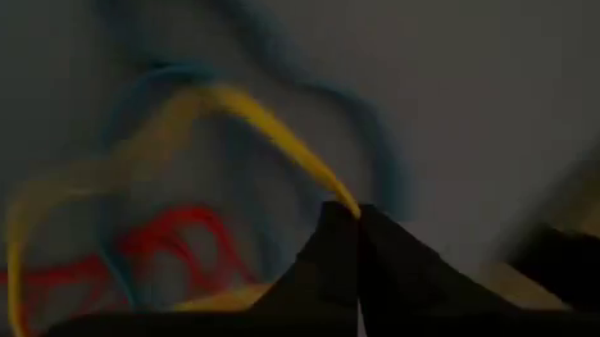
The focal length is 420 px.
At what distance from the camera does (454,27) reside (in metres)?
0.188

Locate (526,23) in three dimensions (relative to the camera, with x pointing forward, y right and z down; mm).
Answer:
(198, 113, -72)

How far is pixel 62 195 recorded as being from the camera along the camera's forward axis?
164mm

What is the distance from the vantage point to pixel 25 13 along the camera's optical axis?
0.142 metres

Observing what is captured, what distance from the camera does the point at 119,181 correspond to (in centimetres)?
16.8

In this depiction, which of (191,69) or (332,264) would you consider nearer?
(332,264)

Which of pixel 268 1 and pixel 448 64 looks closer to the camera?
pixel 268 1

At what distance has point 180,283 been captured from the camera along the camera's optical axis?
0.186m

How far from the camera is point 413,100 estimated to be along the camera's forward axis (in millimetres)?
194

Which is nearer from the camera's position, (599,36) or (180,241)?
(180,241)

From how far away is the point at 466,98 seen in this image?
0.202m

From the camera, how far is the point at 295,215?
0.637 feet

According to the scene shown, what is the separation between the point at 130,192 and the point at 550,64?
215 millimetres

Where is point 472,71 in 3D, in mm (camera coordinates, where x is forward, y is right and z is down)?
(198, 85, -48)

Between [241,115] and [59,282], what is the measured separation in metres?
0.100

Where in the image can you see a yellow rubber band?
(226,106)

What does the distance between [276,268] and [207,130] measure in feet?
0.237
